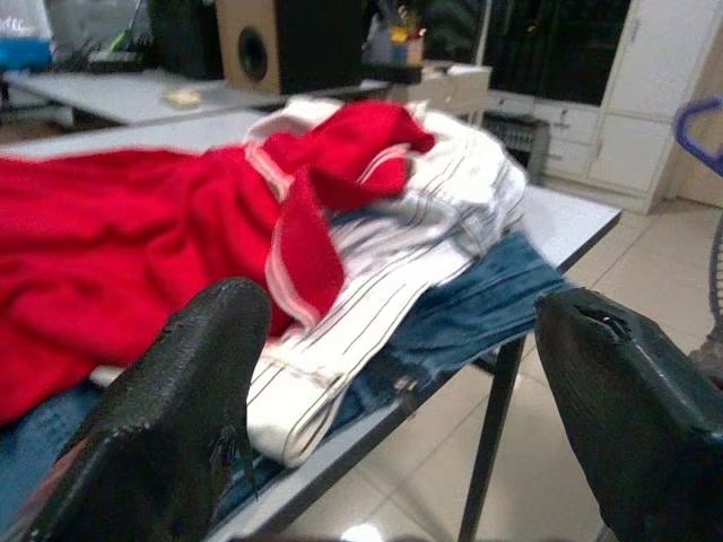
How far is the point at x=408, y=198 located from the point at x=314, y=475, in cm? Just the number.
20.0
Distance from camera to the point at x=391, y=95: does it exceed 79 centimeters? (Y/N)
Y.
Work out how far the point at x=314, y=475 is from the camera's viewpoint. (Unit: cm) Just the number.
20.7
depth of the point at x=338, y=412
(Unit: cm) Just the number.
22.9
